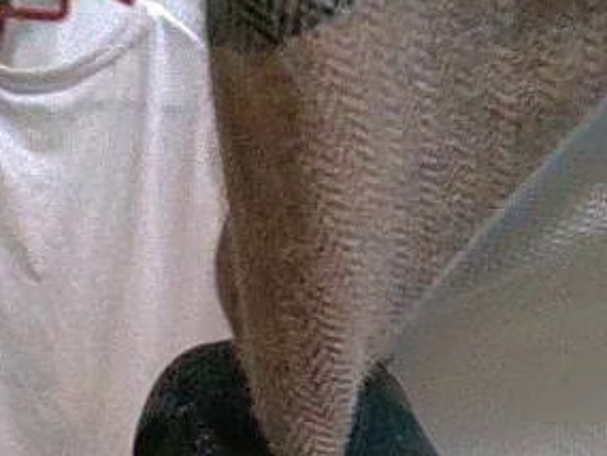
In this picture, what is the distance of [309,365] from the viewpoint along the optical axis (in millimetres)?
64

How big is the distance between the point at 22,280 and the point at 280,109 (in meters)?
0.641

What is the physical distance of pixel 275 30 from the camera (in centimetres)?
6.0

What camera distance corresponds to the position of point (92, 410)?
713 mm

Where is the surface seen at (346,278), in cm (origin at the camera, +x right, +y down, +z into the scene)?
(0.3, 0.4, 6.3)

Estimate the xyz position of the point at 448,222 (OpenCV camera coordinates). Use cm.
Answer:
(1.1, 0.0, 7.0)

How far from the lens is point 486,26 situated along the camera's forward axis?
66 millimetres

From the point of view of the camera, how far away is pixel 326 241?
2.41 inches

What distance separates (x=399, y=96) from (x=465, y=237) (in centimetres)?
1.5

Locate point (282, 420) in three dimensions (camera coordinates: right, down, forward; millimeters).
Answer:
(-2, 15, 65)

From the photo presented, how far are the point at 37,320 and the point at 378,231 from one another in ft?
2.144

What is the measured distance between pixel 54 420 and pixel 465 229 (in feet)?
2.305

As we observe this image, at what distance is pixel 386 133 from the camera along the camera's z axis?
63 millimetres

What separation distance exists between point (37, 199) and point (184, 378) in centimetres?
59.4

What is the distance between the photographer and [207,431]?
66mm

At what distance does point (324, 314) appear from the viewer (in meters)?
0.063

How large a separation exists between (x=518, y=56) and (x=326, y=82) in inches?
0.66

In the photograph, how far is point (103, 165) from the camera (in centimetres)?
62.7
